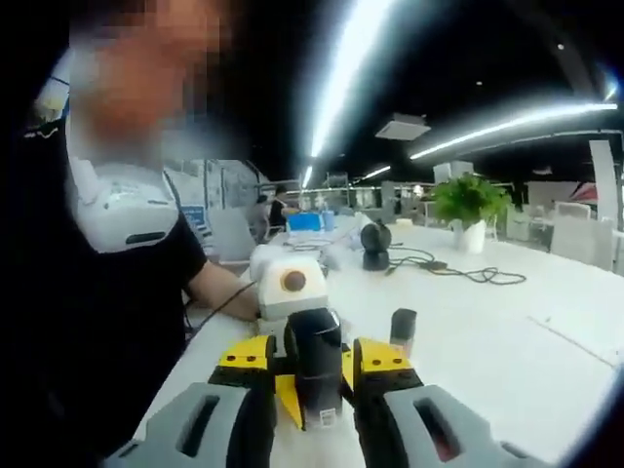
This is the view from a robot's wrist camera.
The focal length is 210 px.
(1) Would the potted plant at (468, 199) be farther from the viewpoint than the bottle at (317, 375)? Yes or no?
Solution: yes
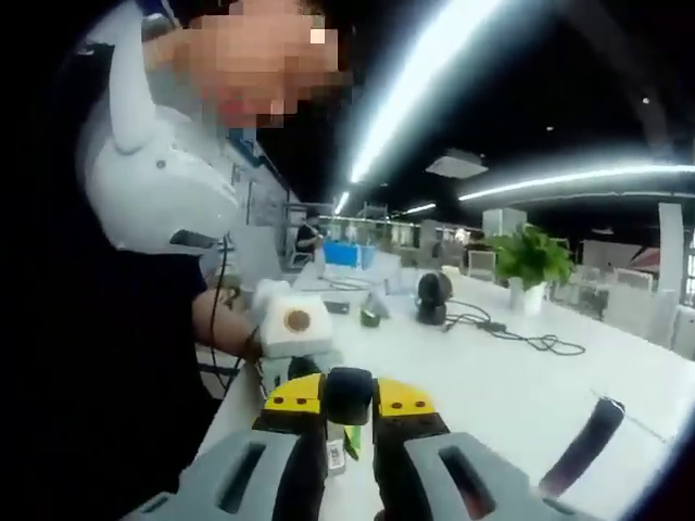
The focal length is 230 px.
(2) Would the point at (494, 346) be farther from the viewpoint than the dark round cap at (350, 393)? Yes or no?
Solution: yes
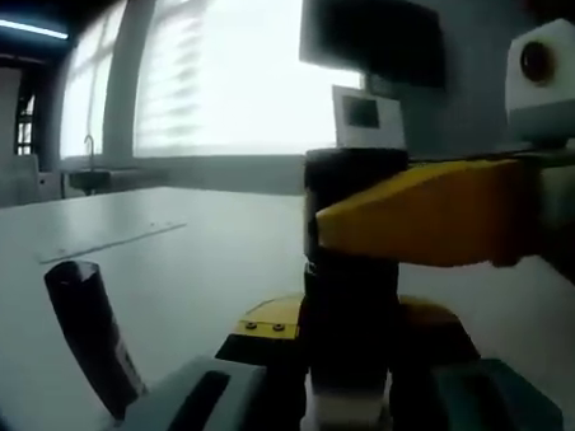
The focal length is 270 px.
(3) Would the monitor at (373, 27) be farther from the viewpoint than the white table at (176, 268)? Yes or no?
Solution: yes
